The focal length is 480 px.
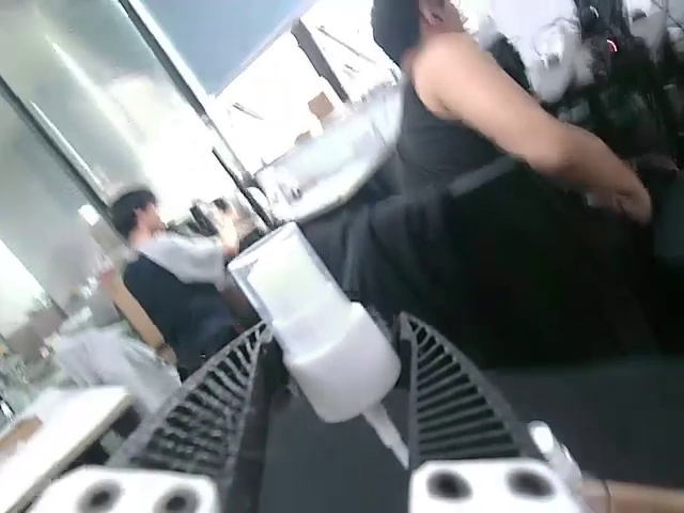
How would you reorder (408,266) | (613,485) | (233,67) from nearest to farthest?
(613,485) < (408,266) < (233,67)

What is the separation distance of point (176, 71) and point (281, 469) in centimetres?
221.8

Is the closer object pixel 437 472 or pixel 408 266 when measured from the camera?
pixel 437 472

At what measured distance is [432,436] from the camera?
0.288 ft

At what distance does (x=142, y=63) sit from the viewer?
98.45 inches

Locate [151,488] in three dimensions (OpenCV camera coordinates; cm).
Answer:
(-2.8, 3.7, 7.5)

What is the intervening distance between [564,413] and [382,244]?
0.403m

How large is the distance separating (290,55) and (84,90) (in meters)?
1.245

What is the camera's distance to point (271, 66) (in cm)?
227.8

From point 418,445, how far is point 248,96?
8.093 feet

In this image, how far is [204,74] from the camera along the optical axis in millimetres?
2399

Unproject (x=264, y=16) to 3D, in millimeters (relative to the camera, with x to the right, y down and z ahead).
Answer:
(-318, -1044, 2177)

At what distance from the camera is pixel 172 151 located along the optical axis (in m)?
2.635

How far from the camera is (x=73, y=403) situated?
166.6 centimetres

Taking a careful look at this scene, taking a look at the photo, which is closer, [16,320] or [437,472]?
[437,472]

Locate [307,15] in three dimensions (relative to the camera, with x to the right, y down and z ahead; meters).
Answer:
(-0.120, -0.994, 2.062)

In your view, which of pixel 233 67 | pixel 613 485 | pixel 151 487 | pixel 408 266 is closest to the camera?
pixel 151 487

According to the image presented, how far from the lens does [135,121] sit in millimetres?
2652

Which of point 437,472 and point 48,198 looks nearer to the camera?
point 437,472

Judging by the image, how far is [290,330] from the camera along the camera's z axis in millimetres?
121

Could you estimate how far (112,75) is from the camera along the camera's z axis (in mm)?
2589

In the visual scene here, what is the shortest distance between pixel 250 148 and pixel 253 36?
51.7 centimetres
